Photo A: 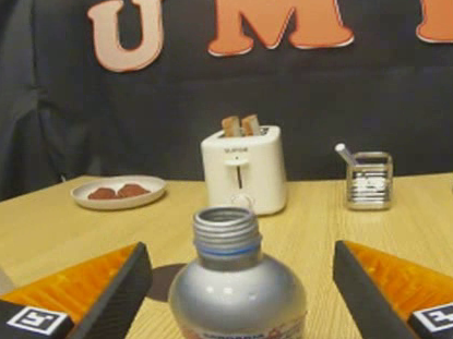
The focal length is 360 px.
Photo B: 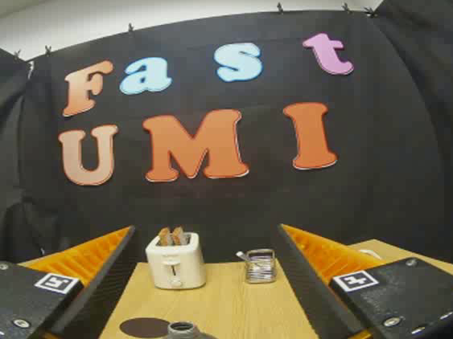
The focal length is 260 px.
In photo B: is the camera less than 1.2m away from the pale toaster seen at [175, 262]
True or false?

true

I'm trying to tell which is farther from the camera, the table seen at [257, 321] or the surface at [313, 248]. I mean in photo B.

The farther one is the table seen at [257, 321].

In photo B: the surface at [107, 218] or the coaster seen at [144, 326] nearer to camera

the coaster seen at [144, 326]

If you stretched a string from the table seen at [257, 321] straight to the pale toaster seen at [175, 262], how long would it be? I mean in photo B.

Approximately 0.247m.

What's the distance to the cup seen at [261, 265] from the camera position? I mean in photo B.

The camera is 0.630m from the cup seen at [261, 265].

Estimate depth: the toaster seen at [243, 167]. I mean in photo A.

Approximately 0.562m.

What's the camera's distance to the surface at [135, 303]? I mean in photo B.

The surface at [135, 303] sits about 0.530m away.

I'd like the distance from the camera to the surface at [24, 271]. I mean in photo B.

0.070m or so.

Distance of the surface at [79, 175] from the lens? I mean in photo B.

Looks like 0.898m.

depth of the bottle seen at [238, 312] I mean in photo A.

Close to 0.164m.

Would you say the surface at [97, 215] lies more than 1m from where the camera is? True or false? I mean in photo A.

false

